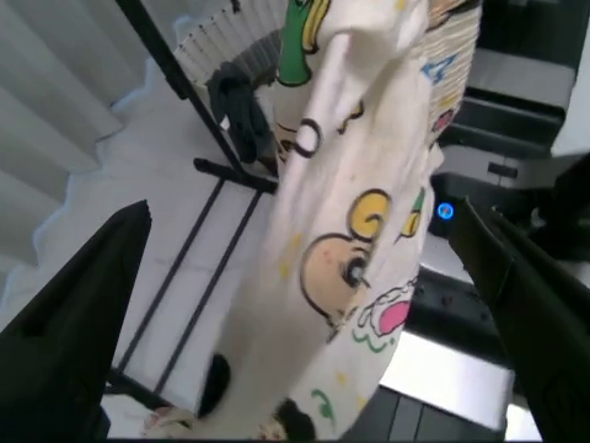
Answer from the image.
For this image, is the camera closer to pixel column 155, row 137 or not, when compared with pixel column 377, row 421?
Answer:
No.
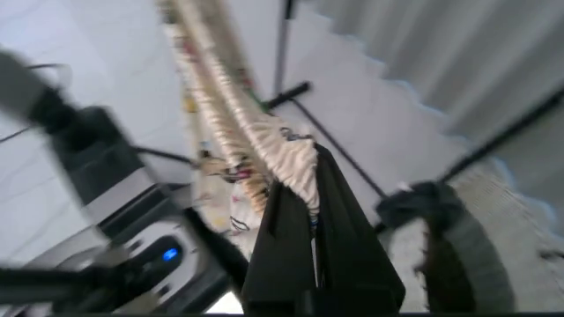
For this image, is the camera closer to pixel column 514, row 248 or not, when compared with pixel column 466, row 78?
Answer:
Yes.
